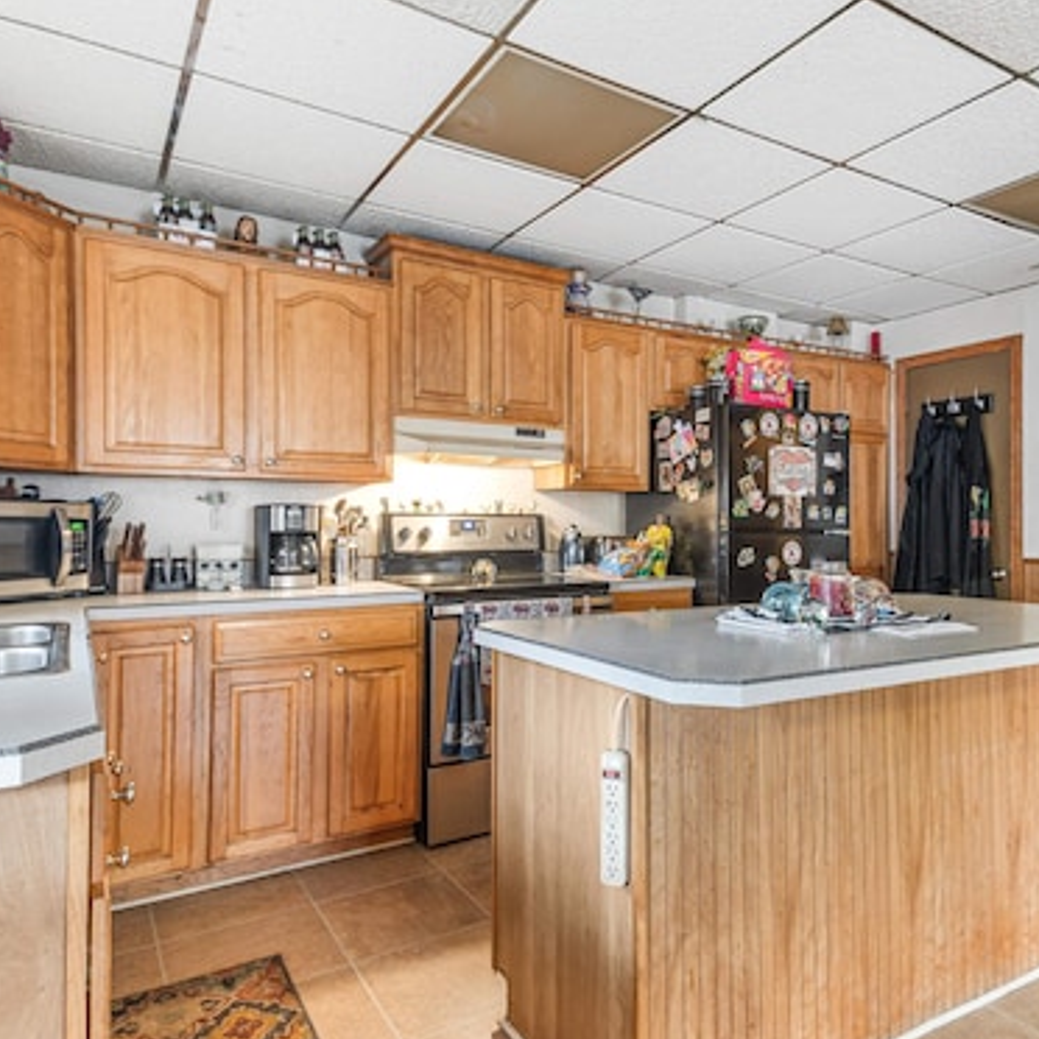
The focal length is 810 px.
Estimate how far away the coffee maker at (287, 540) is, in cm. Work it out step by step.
Edge pixels: (287, 503), (287, 587)
Physical span ≈ 34.4 cm
Span in the image = 587 − 503 = 84 px
Depth = focal length × physical span / span in the image = 810 × 34.4 / 84 = 331.7 cm
